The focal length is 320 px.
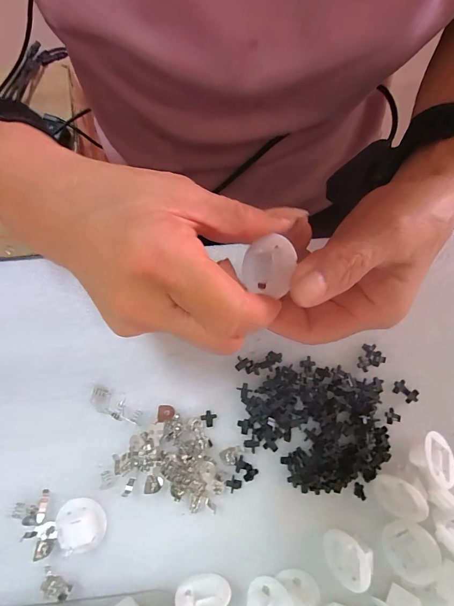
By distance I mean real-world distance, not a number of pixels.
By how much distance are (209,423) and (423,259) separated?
16.3 cm

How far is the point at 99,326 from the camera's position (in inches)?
9.05

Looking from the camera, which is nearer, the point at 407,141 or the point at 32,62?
the point at 407,141

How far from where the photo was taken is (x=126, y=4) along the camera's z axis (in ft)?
0.597

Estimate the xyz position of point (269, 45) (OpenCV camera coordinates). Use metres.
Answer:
(0.027, -0.163, 0.205)

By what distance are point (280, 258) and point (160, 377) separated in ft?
0.404

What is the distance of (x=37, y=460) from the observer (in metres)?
0.216

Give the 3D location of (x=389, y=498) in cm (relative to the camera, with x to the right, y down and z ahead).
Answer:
(10.7, 12.8, 21.2)

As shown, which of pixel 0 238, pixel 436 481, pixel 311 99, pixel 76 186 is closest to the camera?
pixel 76 186

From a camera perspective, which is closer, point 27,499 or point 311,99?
point 27,499

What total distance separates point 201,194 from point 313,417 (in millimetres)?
165

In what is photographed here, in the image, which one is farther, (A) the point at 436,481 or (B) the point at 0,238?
(B) the point at 0,238

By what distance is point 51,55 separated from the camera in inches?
22.28

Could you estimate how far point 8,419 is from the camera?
21.6cm

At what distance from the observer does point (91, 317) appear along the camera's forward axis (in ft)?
0.755

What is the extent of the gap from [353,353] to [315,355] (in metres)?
0.028

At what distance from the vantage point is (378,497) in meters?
0.218

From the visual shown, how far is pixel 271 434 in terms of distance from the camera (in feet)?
0.722

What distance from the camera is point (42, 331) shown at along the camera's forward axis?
226 mm

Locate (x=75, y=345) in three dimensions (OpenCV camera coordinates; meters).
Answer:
(-0.106, 0.030, 0.227)

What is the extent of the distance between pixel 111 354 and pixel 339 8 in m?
0.259

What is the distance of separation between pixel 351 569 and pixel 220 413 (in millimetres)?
124

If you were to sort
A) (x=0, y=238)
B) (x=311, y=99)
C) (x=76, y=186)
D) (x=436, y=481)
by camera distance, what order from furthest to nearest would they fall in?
(x=0, y=238), (x=311, y=99), (x=436, y=481), (x=76, y=186)
